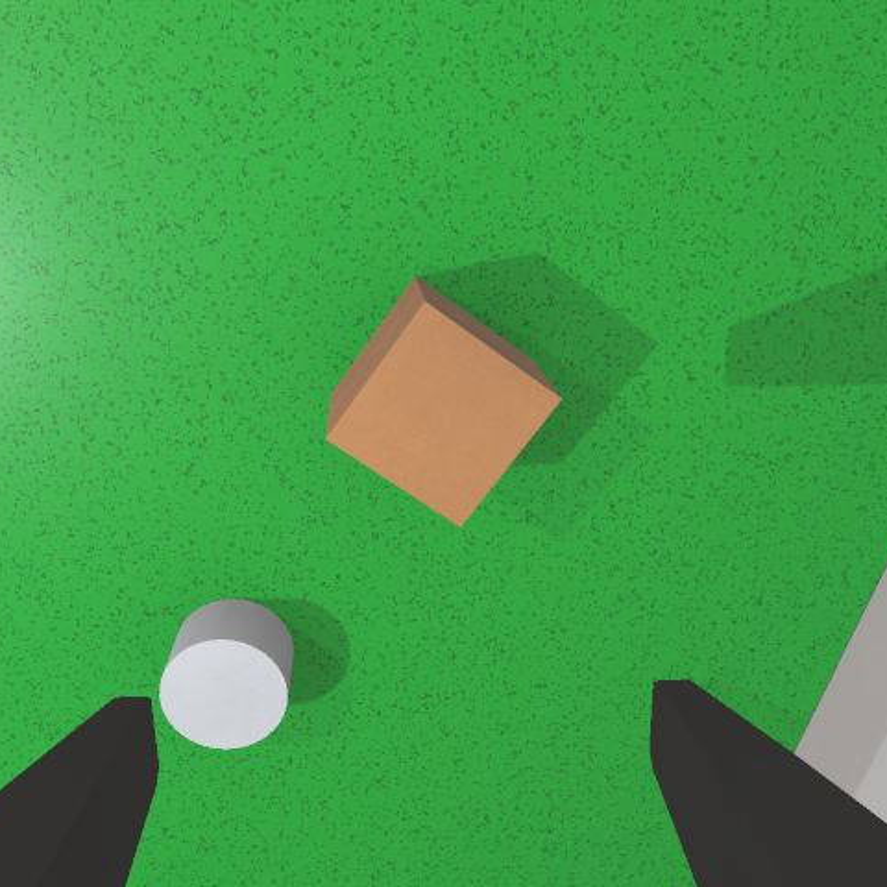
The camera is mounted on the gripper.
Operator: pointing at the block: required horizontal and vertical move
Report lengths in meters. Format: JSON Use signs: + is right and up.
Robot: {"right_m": 0.009, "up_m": 0.014}
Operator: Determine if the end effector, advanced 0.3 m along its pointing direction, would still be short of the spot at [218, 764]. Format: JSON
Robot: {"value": false}
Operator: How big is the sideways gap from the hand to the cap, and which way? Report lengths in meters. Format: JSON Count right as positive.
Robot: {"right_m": -0.042}
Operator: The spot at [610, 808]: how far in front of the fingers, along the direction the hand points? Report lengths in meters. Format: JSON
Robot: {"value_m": 0.135}
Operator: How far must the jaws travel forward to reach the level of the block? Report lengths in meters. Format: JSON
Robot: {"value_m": 0.094}
